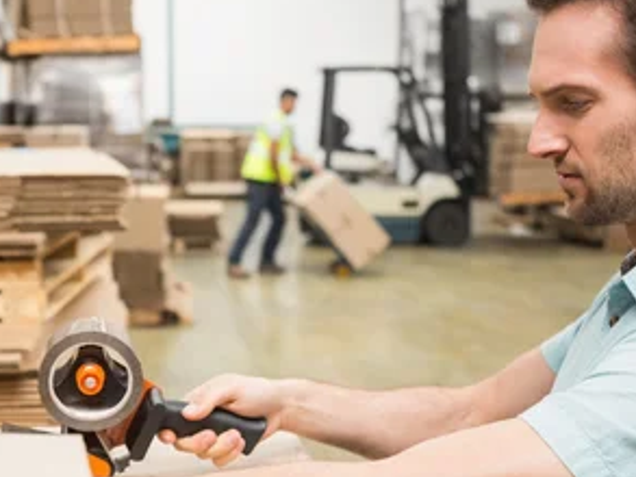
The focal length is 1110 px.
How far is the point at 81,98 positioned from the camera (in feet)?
28.2

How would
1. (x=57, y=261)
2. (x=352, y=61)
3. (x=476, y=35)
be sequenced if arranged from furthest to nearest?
(x=352, y=61)
(x=476, y=35)
(x=57, y=261)

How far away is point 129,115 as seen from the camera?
8.68 metres

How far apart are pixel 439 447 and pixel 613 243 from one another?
10.3m

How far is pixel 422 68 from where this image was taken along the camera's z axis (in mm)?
15929

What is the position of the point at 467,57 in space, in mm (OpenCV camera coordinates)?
(1445, -1762, 11184)

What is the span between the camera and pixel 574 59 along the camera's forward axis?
4.78 feet

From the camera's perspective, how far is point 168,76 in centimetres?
1759

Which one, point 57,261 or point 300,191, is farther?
point 300,191

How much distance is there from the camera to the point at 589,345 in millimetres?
1619

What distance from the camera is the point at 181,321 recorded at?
749 centimetres

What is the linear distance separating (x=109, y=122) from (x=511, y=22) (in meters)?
7.45

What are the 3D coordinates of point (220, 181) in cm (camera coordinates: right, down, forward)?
(-135, -79, 1534)

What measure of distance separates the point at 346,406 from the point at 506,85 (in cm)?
1321

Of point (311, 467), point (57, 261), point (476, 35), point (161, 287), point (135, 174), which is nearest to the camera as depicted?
point (311, 467)

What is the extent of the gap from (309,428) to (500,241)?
10338mm

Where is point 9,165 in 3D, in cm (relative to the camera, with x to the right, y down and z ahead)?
(-86, -20, 304)

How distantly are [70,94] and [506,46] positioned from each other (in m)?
7.53

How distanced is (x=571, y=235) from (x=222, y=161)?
528 centimetres

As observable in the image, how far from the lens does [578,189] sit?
1.49 m

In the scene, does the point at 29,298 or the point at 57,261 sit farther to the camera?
the point at 57,261

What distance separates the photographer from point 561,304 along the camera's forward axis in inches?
331
